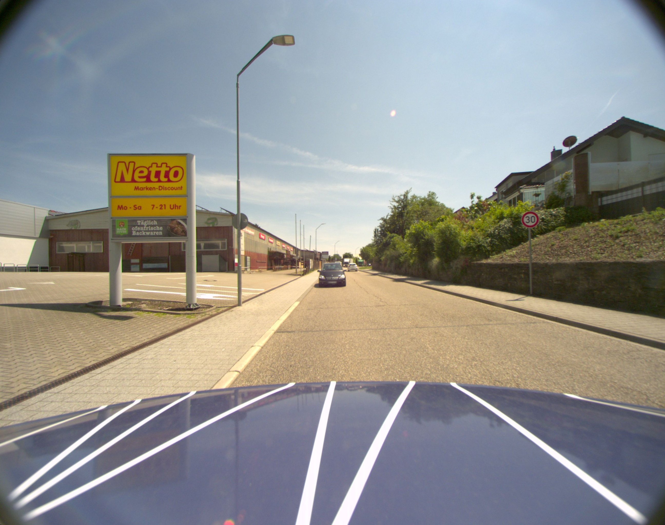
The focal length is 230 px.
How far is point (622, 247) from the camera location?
7.39 metres

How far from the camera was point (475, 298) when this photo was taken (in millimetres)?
9062

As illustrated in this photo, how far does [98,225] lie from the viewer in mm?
26321

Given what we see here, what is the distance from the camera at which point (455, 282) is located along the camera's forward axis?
13581 millimetres

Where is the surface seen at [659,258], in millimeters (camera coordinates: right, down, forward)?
(8394, -174, 6015)

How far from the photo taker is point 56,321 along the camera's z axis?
5.60 m

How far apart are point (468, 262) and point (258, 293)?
11.3 meters

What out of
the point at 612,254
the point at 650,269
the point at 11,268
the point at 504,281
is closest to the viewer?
the point at 650,269

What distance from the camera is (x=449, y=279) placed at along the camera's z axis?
1447 cm

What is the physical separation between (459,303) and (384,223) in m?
35.7

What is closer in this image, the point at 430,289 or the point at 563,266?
the point at 563,266

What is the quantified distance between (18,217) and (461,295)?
4022cm

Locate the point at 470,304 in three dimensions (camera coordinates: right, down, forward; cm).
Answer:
(499, 142, 851)

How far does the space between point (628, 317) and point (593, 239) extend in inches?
199

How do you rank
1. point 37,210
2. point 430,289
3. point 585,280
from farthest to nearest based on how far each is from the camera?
point 37,210, point 430,289, point 585,280

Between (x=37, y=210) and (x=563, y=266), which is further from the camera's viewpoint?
(x=37, y=210)

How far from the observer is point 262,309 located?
829 cm

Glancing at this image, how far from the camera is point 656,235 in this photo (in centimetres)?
709

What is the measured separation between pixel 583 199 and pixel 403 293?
435 inches

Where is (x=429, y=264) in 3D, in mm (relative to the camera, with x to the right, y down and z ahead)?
(7021, -17, 17057)

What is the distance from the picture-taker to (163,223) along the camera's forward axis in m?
7.01

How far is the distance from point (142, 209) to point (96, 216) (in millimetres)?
28807

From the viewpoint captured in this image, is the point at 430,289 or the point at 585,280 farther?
the point at 430,289
